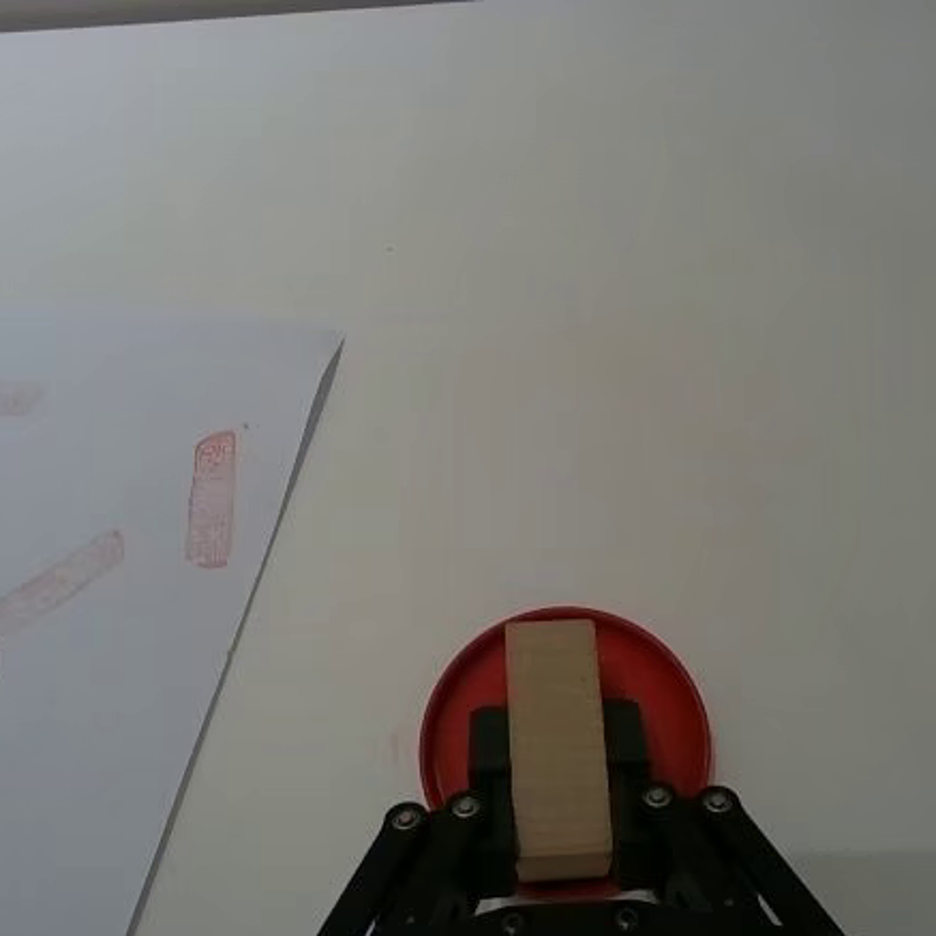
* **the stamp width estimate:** 0.017 metres
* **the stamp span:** 0.047 metres
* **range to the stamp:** 0.156 metres
